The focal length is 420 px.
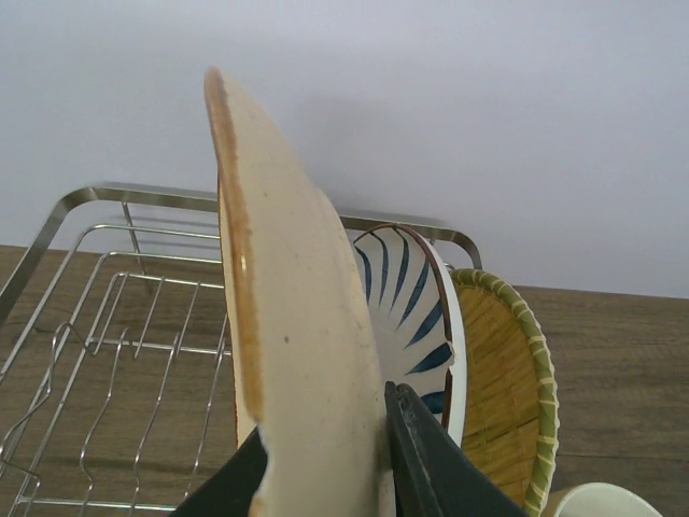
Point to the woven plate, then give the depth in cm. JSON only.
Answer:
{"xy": [506, 377], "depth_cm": 21.2}

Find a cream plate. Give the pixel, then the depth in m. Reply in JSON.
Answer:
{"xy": [285, 324], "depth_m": 0.071}

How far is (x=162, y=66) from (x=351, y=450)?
250 millimetres

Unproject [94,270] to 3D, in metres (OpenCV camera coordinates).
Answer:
(-0.225, 0.011, 0.378)

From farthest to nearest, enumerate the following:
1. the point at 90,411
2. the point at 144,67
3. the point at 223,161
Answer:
1. the point at 90,411
2. the point at 144,67
3. the point at 223,161

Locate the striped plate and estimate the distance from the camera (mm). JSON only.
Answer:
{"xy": [415, 312], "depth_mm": 211}

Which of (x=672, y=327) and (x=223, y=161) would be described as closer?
(x=223, y=161)

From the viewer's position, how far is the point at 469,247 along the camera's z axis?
1.045 feet

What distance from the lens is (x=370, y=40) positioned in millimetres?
232

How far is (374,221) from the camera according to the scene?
0.31 meters

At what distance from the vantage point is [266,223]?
3.05 inches

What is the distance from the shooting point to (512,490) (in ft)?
0.60

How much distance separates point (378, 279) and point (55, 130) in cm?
24.0

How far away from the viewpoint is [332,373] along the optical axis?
7.7cm

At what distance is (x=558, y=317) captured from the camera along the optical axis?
16.95 inches

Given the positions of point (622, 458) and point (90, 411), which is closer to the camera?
point (90, 411)

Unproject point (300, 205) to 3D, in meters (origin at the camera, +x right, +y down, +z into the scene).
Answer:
(-0.009, -0.012, 0.094)

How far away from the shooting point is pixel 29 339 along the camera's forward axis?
34.0 centimetres

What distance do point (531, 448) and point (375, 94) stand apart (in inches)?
8.28

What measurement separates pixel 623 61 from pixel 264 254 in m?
0.27
